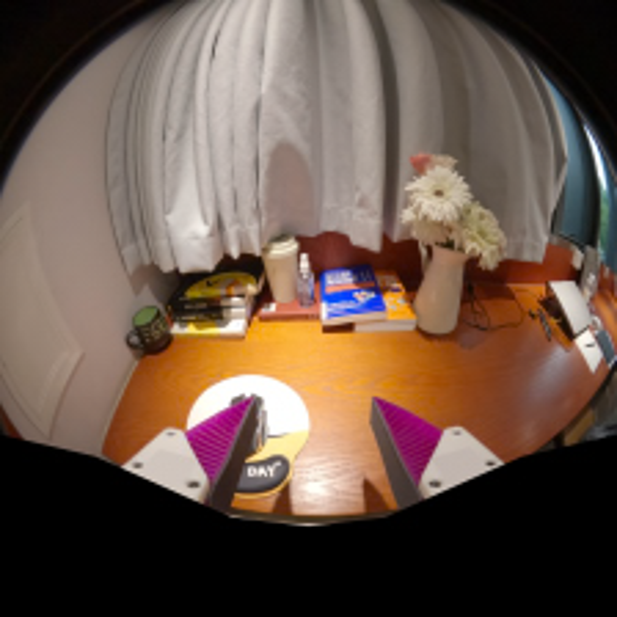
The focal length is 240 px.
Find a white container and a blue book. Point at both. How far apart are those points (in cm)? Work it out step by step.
White container: pixel (279, 254), depth ~ 52.5 cm
Blue book: pixel (351, 293), depth ~ 58.3 cm
Difference across the image ~ 18.7 cm
Depth difference = 58.3 - 52.5 = 5.8 cm
Distance = sqrt(difference across the image**2 + depth difference**2) = sqrt(18.7**2 + 5.8**2) = 19.6 cm
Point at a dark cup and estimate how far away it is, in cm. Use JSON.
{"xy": [150, 331], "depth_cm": 48.7}
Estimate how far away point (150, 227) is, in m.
0.41
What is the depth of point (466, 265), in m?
0.65
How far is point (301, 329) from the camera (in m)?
0.58
